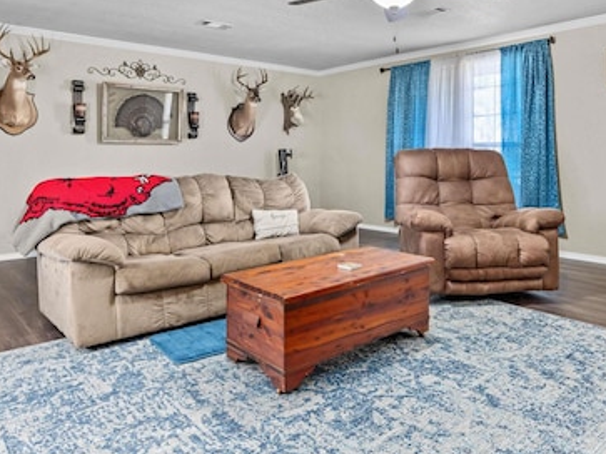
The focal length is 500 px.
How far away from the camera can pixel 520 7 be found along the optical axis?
4.38 meters

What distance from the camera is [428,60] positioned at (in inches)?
244

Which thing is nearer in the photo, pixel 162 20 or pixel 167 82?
pixel 162 20

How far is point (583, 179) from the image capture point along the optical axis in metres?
5.03

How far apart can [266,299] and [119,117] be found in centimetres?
420

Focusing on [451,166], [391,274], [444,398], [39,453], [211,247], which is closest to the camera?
[39,453]

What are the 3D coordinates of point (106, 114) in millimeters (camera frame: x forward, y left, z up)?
(5650, 2235, 1289)

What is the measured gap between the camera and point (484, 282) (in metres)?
3.71

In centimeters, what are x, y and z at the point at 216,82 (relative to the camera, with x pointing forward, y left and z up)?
(659, 116, 193)

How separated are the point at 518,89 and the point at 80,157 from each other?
4.86 metres

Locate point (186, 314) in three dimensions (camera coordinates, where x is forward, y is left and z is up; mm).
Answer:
(3211, 731, -540)

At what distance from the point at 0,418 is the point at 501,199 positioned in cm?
393

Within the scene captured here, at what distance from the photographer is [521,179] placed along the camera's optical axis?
17.6 feet

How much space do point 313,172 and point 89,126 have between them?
3.41 metres

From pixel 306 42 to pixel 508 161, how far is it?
105 inches

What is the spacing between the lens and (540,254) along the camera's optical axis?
3696 mm

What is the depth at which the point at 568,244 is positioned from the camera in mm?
5237

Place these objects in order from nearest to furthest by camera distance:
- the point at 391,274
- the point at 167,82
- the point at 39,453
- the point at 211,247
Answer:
the point at 39,453
the point at 391,274
the point at 211,247
the point at 167,82

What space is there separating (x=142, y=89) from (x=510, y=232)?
437 centimetres

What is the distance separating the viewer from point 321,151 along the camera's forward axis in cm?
786

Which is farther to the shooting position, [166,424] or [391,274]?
[391,274]

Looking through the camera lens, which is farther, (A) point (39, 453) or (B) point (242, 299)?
(B) point (242, 299)

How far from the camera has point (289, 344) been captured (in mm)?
2321
